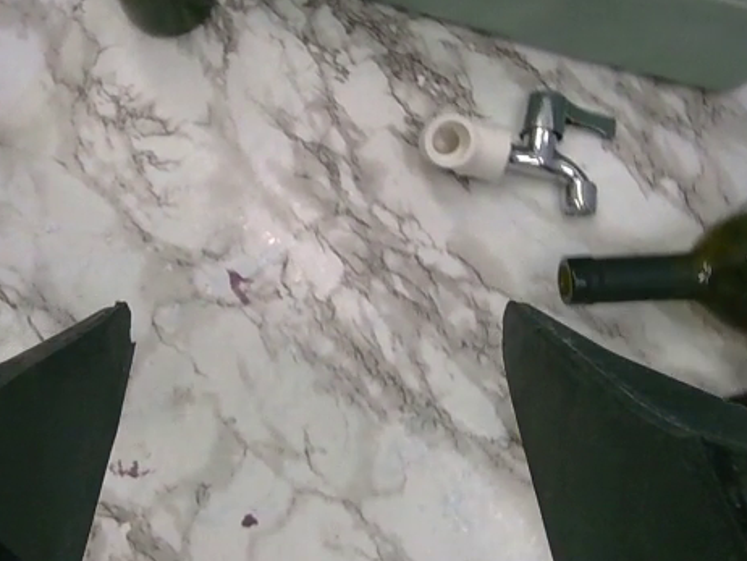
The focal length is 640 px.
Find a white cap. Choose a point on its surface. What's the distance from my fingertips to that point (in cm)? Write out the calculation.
Where the fingertips would meet: pixel (314, 320), depth ≈ 14.9 cm
White cap: pixel (466, 147), depth ≈ 40.0 cm
Ahead = object depth - fingertip depth = 40.0 - 14.9 = 25.1 cm
Right of the fingertips ≈ 8.6 cm
Down from the fingertips ≈ -7.6 cm
Straight-line distance = √(ahead² + right² + down²) = √(25.1² + 8.6² + (-7.6)²) = 27.6 cm
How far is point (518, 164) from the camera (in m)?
0.42
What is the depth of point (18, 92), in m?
0.48
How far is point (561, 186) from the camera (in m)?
0.44
